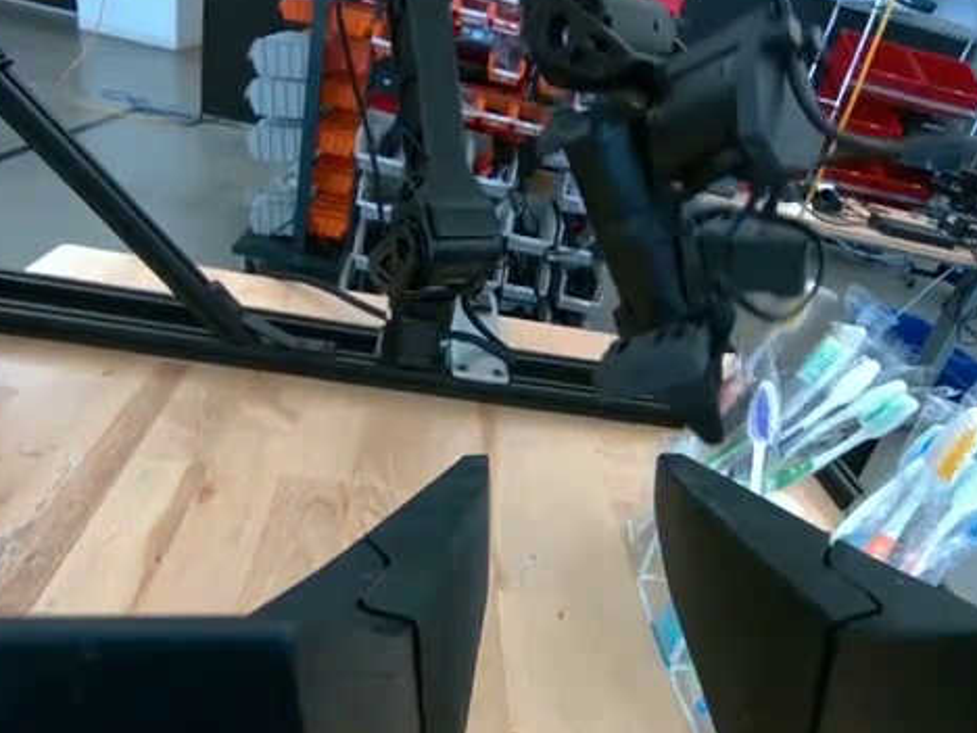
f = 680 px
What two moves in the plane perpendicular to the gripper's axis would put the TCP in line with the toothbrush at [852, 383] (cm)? 17.0 right, 7.6 down
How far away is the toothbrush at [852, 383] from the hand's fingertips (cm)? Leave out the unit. 29.6
